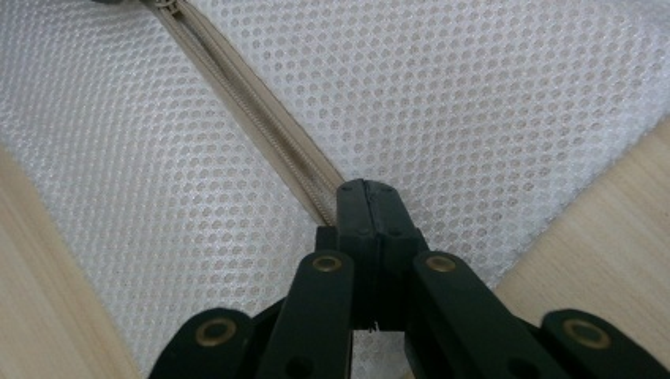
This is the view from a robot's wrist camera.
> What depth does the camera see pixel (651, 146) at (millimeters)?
107 mm
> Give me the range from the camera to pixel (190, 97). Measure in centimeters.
12.6 cm
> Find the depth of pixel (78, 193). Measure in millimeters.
127 mm
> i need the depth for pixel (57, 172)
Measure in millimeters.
129 mm
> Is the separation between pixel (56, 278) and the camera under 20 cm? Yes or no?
yes
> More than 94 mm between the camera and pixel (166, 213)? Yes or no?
yes
